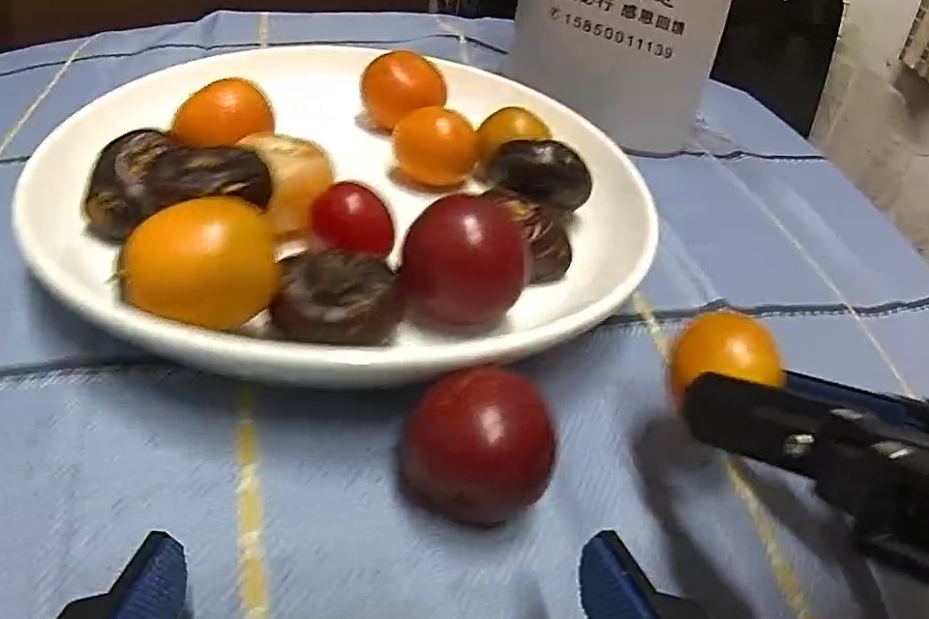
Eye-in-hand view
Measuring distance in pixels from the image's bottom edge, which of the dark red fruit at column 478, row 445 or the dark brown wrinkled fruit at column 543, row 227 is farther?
the dark brown wrinkled fruit
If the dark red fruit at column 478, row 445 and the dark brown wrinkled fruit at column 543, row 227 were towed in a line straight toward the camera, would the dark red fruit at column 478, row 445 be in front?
yes
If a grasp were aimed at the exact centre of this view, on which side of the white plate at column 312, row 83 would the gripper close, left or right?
right
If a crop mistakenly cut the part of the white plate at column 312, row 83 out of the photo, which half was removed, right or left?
left
